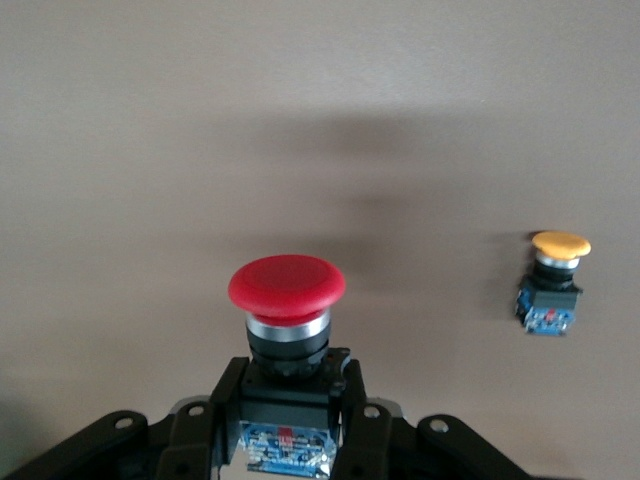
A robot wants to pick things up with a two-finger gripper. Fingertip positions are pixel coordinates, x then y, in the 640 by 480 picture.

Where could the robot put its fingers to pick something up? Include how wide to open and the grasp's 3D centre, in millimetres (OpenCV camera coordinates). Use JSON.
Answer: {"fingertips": [[508, 278], [584, 281]], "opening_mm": 61, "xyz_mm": [186, 32, 319]}

